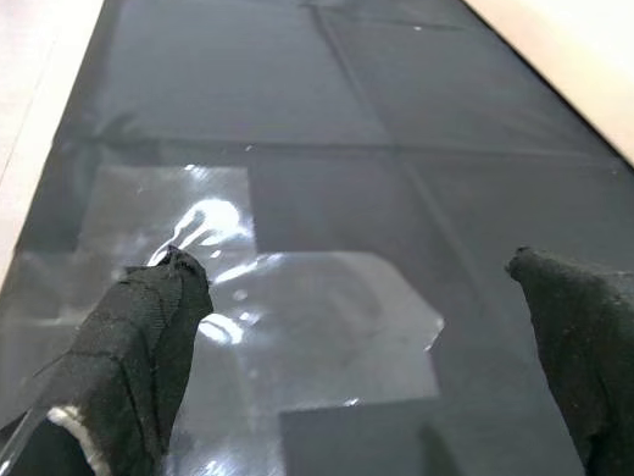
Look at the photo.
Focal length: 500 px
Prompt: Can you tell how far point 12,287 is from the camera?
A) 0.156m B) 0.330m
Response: A) 0.156m

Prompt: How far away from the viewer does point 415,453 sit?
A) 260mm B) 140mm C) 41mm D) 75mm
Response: B) 140mm

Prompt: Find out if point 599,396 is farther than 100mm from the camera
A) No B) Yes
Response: A) No

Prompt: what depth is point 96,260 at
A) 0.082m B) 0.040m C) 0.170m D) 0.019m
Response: C) 0.170m

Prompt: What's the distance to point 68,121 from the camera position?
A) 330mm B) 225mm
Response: B) 225mm

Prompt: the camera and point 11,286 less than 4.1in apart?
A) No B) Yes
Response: A) No

